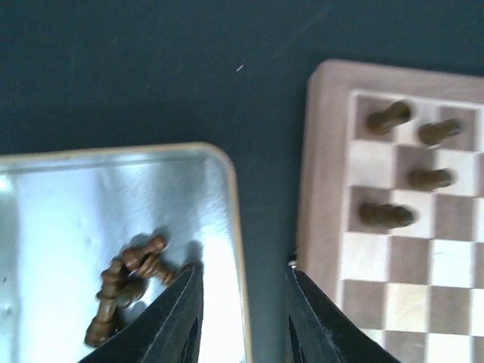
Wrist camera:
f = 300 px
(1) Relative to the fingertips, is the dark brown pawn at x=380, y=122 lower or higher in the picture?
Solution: higher
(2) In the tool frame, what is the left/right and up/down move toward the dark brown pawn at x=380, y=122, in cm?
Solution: 8.5 centimeters right, then 2.5 centimeters up
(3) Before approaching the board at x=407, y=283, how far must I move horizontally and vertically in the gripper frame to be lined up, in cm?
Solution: 10.6 centimeters right, then 7.2 centimeters down
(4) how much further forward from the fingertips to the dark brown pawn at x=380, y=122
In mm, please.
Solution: 115 millimeters
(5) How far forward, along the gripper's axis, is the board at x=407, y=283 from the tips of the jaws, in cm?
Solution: 7.5 centimeters
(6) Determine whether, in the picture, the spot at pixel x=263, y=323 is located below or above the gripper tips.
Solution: below
